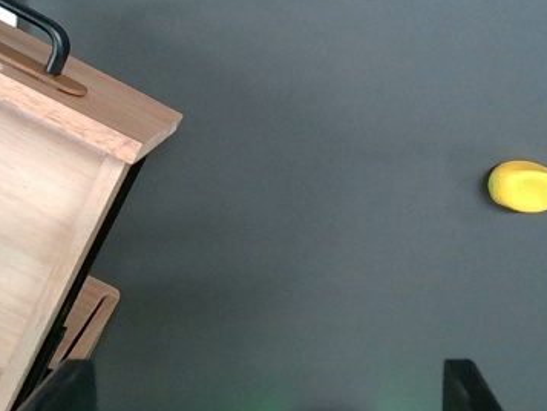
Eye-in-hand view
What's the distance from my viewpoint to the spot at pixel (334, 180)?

Somewhere near 26.6 inches.

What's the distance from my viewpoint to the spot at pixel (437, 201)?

Somewhere near 26.9 inches.

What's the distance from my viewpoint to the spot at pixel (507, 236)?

Somewhere near 27.4 inches.

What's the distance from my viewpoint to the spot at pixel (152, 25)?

Somewhere near 24.4 inches.

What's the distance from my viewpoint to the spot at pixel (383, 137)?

Somewhere near 25.9 inches.

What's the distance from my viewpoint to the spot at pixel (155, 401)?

Somewhere near 30.4 inches.

